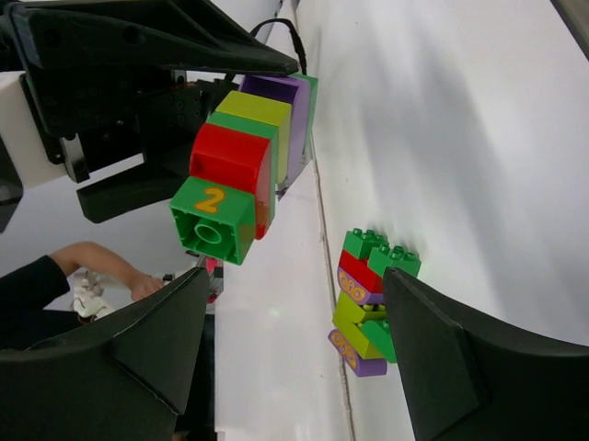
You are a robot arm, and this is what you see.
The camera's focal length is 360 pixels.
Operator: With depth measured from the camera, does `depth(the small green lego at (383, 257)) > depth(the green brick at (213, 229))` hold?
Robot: yes
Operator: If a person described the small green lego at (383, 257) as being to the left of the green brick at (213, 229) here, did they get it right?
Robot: no
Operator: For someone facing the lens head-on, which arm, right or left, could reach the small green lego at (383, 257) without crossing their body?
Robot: left
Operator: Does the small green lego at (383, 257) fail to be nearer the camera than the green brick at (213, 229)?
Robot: yes
